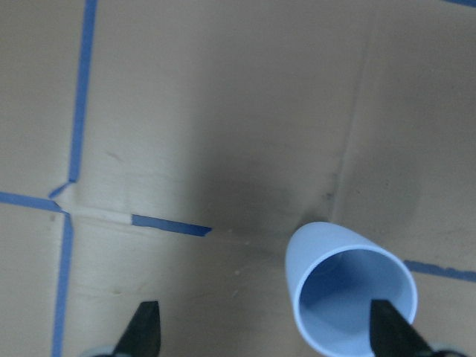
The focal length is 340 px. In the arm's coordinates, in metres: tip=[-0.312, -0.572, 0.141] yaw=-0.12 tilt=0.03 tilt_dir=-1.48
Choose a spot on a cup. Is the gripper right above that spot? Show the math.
Cup: pixel (338, 271)
Spot straight below the gripper: (252, 218)
Gap right in the picture ~ 0.078 m
Gap up in the picture ~ -0.049 m
Picture right, in the arm's axes = (cos(yaw), sin(yaw)) = (cos(-0.12), sin(-0.12)) = (0.993, -0.120)
Picture up, in the arm's axes = (-sin(yaw), cos(yaw)) = (0.120, 0.993)
Move = gap right * picture right + gap up * picture up = 0.078 * (0.993, -0.120) + (-0.049) * (0.120, 0.993) = (0.072, -0.058) m
Goal = tip + move = (-0.312, -0.572) + (0.072, -0.058) = (-0.240, -0.630) m
Distance to move = sqrt(0.072**2 + (-0.058)**2) = 0.092 m
Lined up (within 0.02 m)? 0.092 >= 0.02, so no
